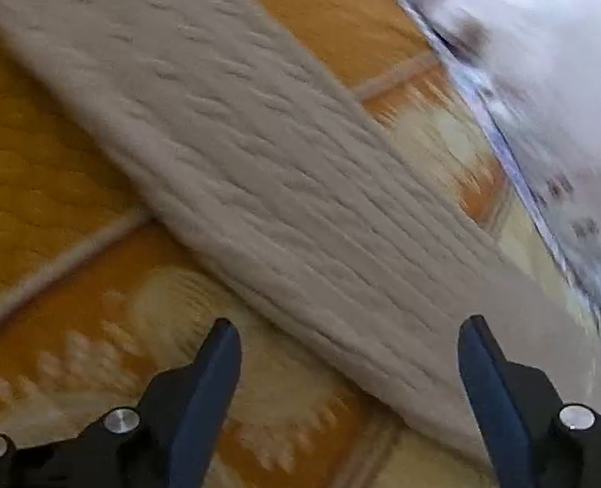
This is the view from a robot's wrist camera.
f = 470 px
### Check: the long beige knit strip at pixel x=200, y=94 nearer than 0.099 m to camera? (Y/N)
N

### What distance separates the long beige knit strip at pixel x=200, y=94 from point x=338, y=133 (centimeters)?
6.1 cm

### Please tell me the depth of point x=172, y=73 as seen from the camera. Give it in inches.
5.2 in

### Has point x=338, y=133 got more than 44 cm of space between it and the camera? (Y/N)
N

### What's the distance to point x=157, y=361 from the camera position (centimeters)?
11.2 cm

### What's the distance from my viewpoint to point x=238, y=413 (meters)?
0.122 m

